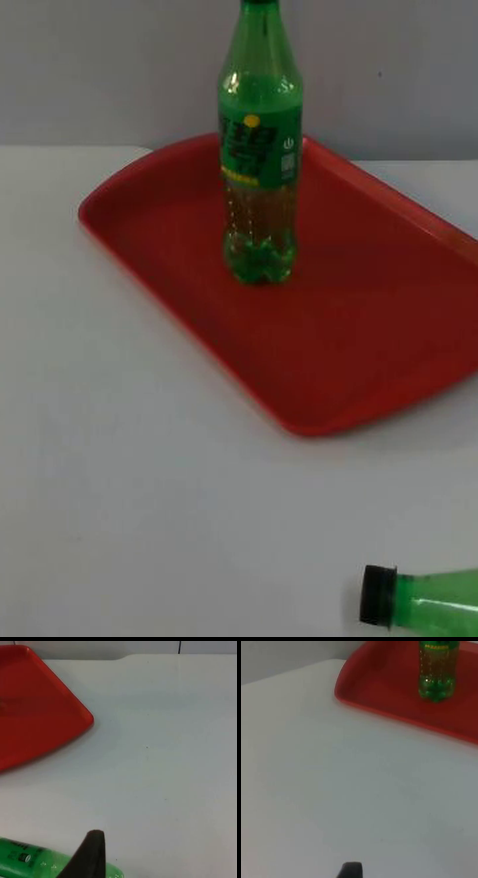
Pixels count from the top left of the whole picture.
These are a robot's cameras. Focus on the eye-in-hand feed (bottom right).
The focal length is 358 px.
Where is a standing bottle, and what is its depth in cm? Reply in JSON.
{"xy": [437, 670], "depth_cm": 57.8}
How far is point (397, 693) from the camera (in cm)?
64.6
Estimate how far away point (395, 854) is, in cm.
44.2
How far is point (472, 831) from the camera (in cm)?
45.4
